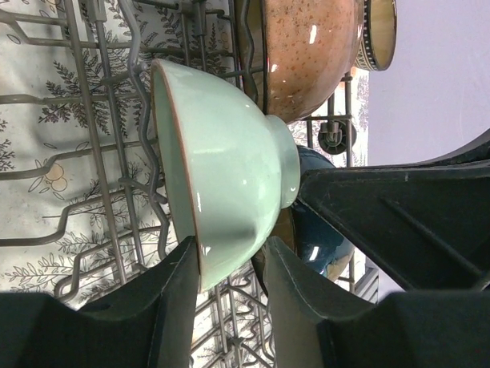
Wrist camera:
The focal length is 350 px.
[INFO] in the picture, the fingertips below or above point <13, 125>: below
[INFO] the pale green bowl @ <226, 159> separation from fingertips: 3.7 cm
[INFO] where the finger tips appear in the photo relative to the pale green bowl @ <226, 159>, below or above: below
